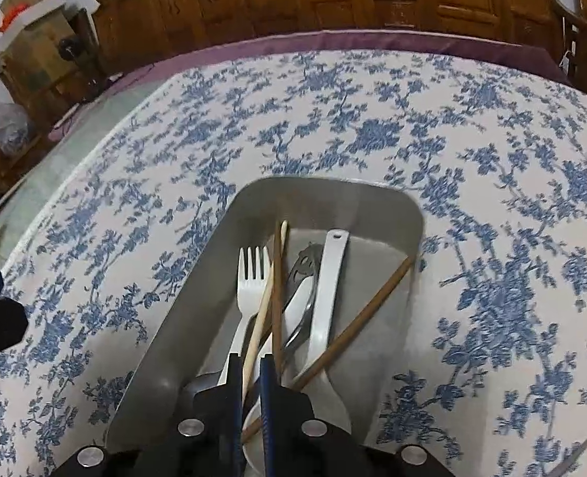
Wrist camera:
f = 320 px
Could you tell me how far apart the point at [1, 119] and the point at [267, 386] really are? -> Roughly 195.5 cm.
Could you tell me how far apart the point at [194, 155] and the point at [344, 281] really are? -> Roughly 25.2 cm.
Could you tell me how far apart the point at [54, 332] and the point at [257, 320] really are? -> Roughly 22.6 cm.
